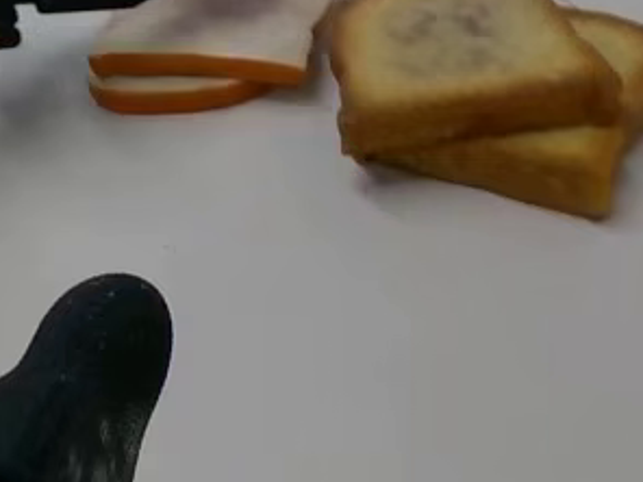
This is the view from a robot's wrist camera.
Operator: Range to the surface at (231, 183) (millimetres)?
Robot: About 368 millimetres.
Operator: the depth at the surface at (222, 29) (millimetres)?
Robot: About 445 millimetres.
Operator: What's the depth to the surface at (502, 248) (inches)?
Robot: About 12.6 inches.
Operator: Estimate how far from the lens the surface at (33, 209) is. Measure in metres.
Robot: About 0.366 metres.
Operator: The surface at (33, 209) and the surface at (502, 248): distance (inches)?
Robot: About 7.7 inches.
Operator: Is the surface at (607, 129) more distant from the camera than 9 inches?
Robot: Yep.
